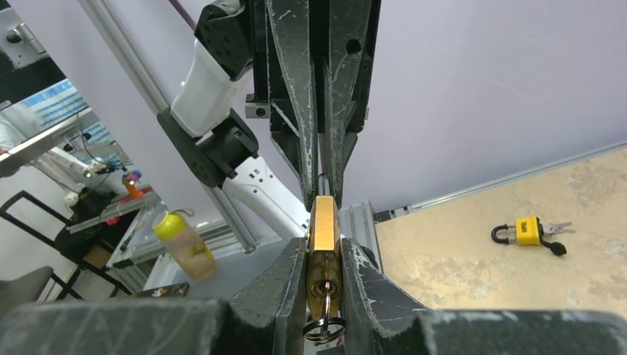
What's the depth of point (123, 171) in this frame? Use centimetres.
Answer: ~146.7 cm
Find which of point (318, 186) and point (520, 45) lies farther from the camera.
Answer: point (520, 45)
Tell me the distance between the camera and point (22, 252). Use centimetres.
Answer: ~240.2 cm
How much distance separates the camera from point (459, 105)? Use centimetres.
Answer: ~72.6 cm
What's the range from the camera to point (218, 3)? Use centimetres.
Answer: ~31.4 cm
For this image, determine the depth of point (118, 199). Use centimetres.
Answer: ~153.9 cm
